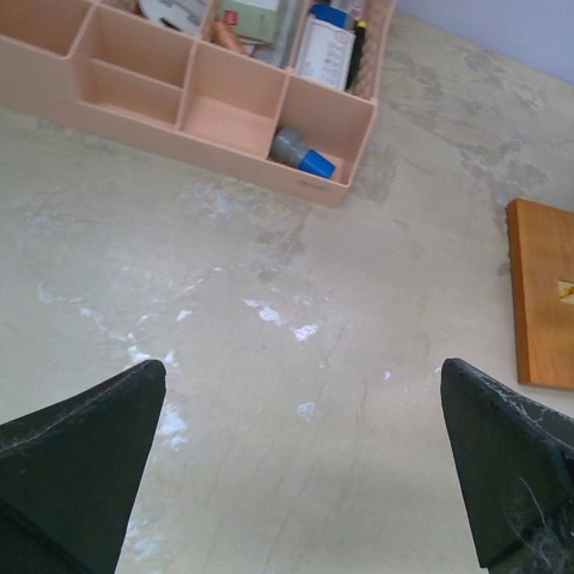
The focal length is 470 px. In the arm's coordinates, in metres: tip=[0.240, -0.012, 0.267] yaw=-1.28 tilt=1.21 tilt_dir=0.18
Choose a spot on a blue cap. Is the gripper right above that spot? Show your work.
Blue cap: pixel (315, 164)
Going straight down, the gripper lands at: (222, 428)
Error right in the image ≈ 0.066 m
Error up in the image ≈ 0.246 m
Image right, in the arm's axes = (cos(yaw), sin(yaw)) = (cos(-1.28), sin(-1.28)) = (0.287, -0.958)
Image up, in the arm's axes = (-sin(yaw), cos(yaw)) = (0.958, 0.287)
Move = error right · image right + error up · image up = 0.066 · (0.287, -0.958) + 0.246 · (0.958, 0.287) = (0.255, 0.007) m
New position = tip + move = (0.240, -0.012) + (0.255, 0.007) = (0.495, -0.005) m
Length of the move = √(0.255² + 0.007²) = 0.255 m
Lined up (within 0.02 m)? 0.255 ≥ 0.02, so no
